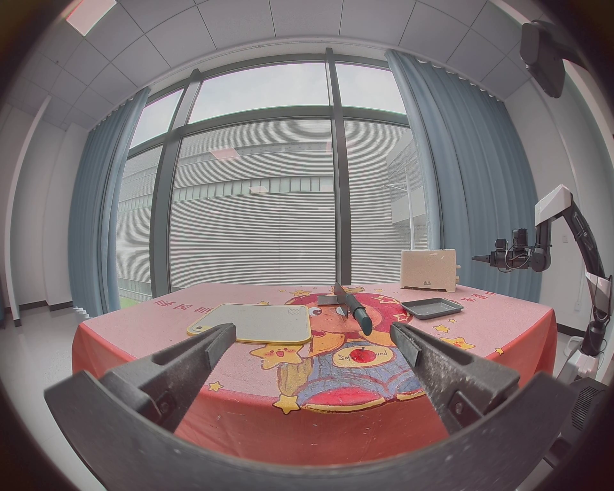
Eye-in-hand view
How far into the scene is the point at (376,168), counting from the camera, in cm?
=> 104.9 cm from the camera.
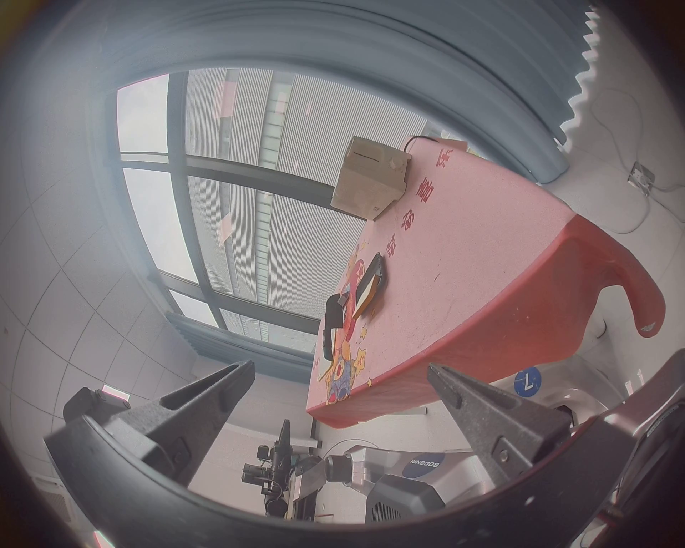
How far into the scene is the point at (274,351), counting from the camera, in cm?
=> 229.0 cm from the camera.
